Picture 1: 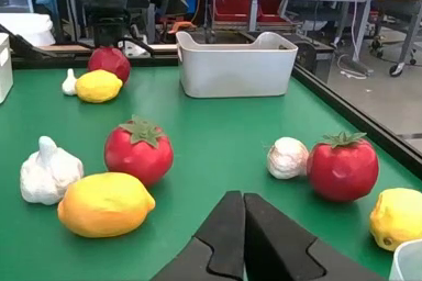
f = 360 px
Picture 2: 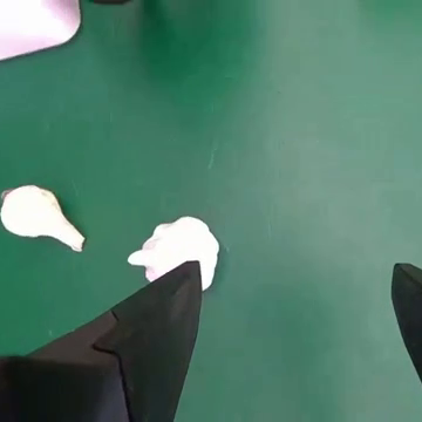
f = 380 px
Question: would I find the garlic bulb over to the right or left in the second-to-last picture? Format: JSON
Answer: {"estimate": "right"}

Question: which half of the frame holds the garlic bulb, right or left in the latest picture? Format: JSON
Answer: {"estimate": "left"}

